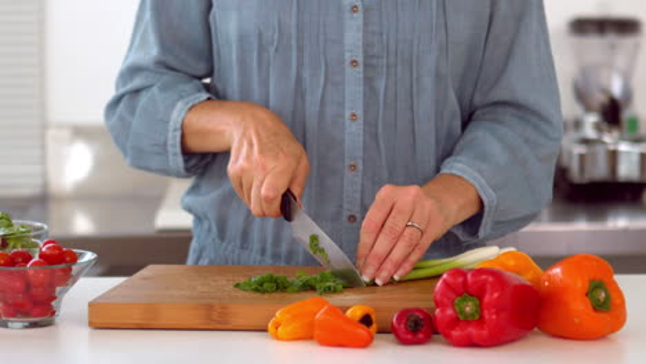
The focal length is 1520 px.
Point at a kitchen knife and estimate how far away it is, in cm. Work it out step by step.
Location: (319, 241)
Edge pixels: (280, 200), (358, 286)
Span in the image = √((358 - 280)² + (286 - 200)²) = 116 px
Physical span ≈ 12.8 cm
Depth = focal length · physical span / span in the image = 1520 · 12.8 / 116 = 167.7 cm
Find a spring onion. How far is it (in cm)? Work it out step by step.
Location: (450, 264)
Edge pixels: (399, 279), (498, 250)
Span in the image = √((498 - 399)² + (279 - 250)²) = 103 px
Physical span ≈ 11.9 cm
Depth = focal length · physical span / span in the image = 1520 · 11.9 / 103 = 175.6 cm
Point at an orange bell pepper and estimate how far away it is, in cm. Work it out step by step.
Location: (581, 299)
Edge pixels: (541, 277), (624, 323)
Span in the image = √((624 - 541)² + (323 - 277)²) = 95 px
Physical span ≈ 9.5 cm
Depth = focal length · physical span / span in the image = 1520 · 9.5 / 95 = 152.0 cm
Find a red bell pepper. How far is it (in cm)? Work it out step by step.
Location: (485, 306)
Edge pixels: (435, 305), (539, 308)
Span in the image = √((539 - 435)² + (308 - 305)²) = 104 px
Physical span ≈ 10.3 cm
Depth = focal length · physical span / span in the image = 1520 · 10.3 / 104 = 150.5 cm
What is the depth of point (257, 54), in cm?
183.6
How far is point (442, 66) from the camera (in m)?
1.834
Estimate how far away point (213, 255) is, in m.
1.906
